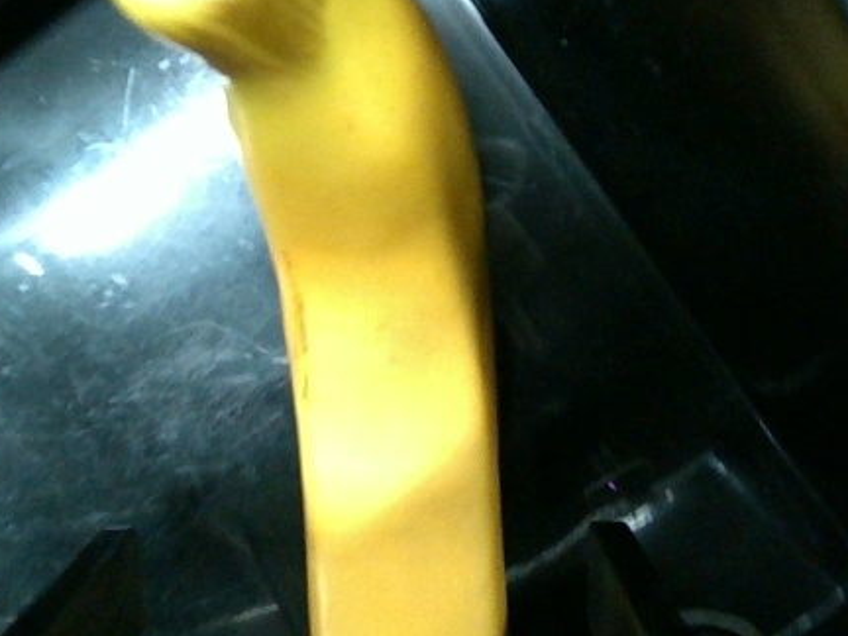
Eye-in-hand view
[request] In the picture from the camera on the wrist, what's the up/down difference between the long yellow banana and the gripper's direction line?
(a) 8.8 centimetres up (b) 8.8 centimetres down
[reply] a
